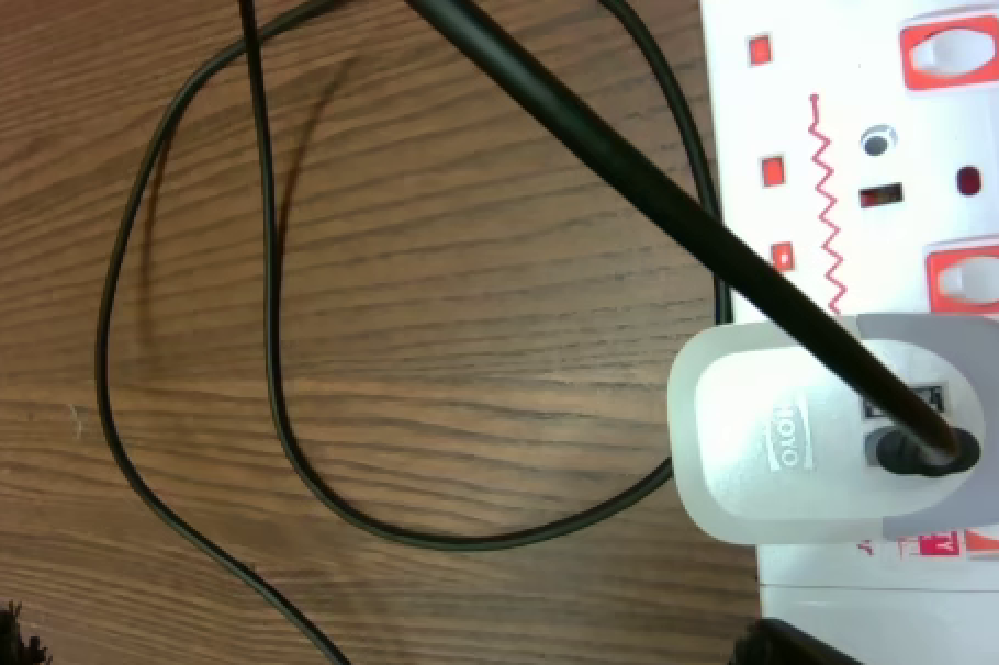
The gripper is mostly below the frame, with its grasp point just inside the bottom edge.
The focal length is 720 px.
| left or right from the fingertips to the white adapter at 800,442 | right |
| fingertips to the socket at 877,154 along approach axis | 4.3 in |
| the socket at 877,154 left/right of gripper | right |
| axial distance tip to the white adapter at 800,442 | 2.3 in |
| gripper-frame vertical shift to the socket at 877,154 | up: 2.1 in |
